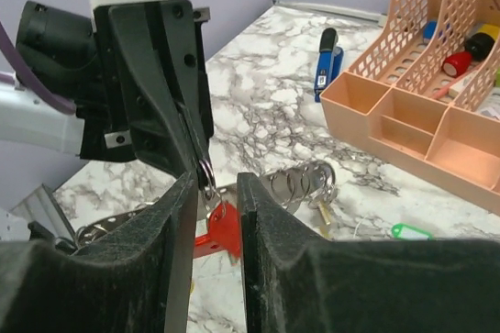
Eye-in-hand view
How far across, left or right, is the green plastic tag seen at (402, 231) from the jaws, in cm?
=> 22.2 cm to the right
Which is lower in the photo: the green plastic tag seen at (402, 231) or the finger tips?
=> the green plastic tag seen at (402, 231)
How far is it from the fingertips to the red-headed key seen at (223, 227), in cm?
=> 4.6 cm
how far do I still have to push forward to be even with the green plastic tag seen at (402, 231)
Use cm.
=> 10.9 cm
